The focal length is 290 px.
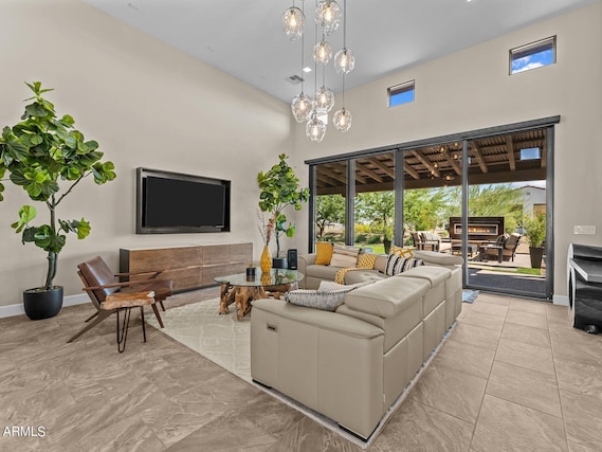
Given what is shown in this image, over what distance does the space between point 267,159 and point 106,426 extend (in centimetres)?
599

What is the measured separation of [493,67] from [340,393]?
18.8 feet

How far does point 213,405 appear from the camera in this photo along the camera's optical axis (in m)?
1.92

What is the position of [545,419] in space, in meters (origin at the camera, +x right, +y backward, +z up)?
(1.48, -1.74, -1.17)

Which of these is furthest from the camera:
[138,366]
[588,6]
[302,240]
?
[302,240]

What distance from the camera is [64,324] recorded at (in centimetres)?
344

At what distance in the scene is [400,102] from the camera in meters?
6.03

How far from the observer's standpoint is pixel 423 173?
5.79 meters

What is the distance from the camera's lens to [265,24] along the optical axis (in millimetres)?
4628

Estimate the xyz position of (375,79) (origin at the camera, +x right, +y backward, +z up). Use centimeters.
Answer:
(160, -630, 314)

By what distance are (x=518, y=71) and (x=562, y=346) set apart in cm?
425

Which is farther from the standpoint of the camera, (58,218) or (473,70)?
(473,70)

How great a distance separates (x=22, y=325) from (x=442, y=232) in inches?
248

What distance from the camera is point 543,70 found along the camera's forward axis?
4461mm

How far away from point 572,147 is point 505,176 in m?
0.93

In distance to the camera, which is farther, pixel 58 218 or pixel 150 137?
pixel 150 137

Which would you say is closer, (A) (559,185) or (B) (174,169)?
(A) (559,185)

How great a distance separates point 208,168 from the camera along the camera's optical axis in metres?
5.91

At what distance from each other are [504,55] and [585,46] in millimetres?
1010

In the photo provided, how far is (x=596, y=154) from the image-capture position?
4.02 metres

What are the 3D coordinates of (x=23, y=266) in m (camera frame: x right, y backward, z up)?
(-3.56, -3.88, -0.52)

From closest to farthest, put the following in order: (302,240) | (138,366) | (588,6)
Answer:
1. (138,366)
2. (588,6)
3. (302,240)

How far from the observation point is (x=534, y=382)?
2.16 m
